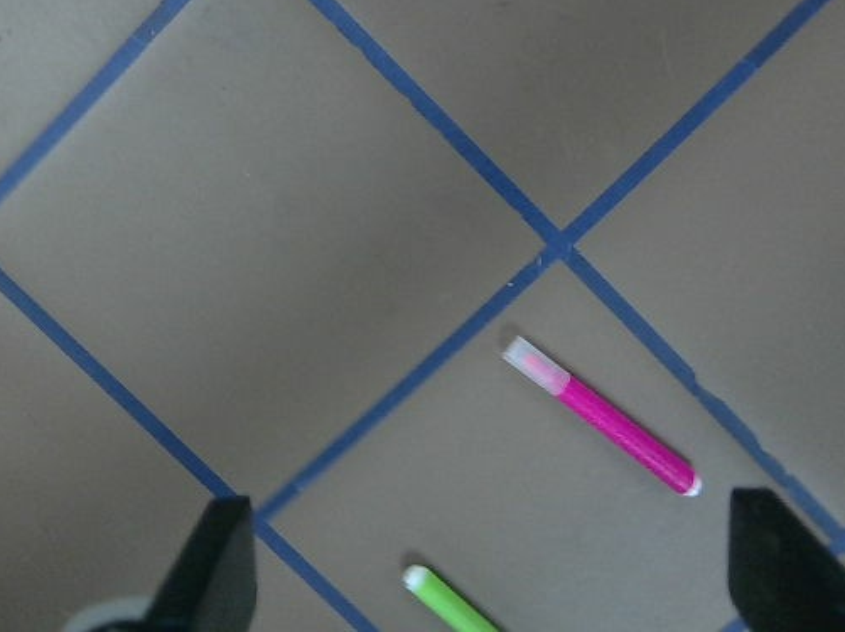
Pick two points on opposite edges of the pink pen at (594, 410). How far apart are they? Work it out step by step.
Real size: about 13.5 cm
Edges: (511, 345), (699, 491)
Size in the image = sqrt((699 - 511)^2 + (491 - 345)^2) = 238 px
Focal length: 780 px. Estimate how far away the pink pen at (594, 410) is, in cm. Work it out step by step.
Depth = focal length * real size / size in the image = 780 * 13.5 / 238 = 44.2 cm
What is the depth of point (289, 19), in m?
0.417
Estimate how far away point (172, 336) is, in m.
0.444
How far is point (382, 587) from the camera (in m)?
0.461
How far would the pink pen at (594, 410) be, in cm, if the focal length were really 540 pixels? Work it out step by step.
Depth = focal length * real size / size in the image = 540 * 13.5 / 238 = 30.6 cm
